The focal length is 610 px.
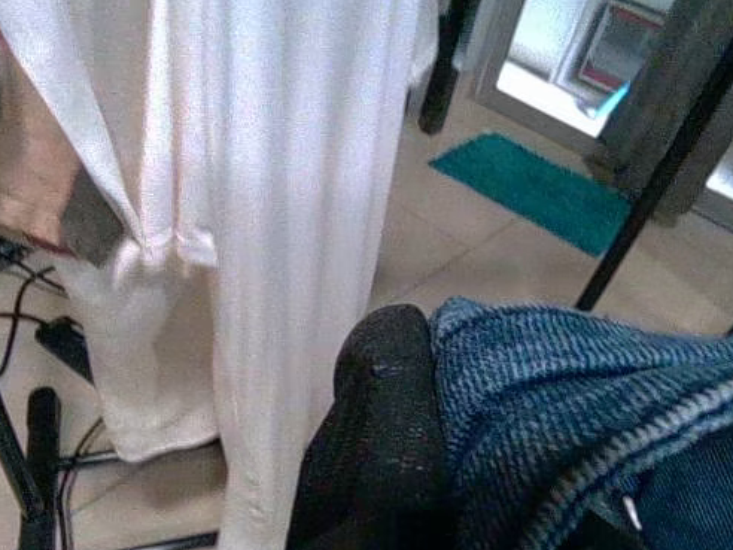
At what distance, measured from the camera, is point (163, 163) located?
336 mm

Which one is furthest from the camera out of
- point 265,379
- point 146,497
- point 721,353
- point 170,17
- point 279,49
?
point 146,497

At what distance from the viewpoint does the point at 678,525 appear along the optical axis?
104 mm

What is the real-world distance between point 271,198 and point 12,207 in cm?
15.6

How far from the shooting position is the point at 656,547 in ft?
0.35

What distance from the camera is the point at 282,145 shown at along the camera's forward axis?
1.311ft

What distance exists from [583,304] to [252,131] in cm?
50.7

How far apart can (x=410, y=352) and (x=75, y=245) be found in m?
0.30

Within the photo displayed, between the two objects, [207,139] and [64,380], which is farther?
[64,380]

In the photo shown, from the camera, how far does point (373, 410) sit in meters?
0.06

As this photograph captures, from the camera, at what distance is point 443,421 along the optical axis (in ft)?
0.22

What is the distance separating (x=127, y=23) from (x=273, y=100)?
9.3cm

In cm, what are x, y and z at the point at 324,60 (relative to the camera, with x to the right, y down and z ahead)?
(-2.7, -13.7, 39.1)

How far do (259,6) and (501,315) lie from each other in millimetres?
309

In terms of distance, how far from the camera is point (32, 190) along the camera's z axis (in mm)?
299

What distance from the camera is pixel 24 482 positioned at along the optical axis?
642mm

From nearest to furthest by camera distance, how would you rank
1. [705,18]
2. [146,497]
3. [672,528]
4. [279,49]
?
1. [672,528]
2. [279,49]
3. [146,497]
4. [705,18]

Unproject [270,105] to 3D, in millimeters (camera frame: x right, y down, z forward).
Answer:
(-58, -103, 372)

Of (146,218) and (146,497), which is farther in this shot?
(146,497)

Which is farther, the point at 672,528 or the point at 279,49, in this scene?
the point at 279,49

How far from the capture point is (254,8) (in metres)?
0.33

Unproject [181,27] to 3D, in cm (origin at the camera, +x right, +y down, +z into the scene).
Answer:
(-9.1, -12.2, 30.3)

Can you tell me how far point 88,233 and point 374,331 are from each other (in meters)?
0.29
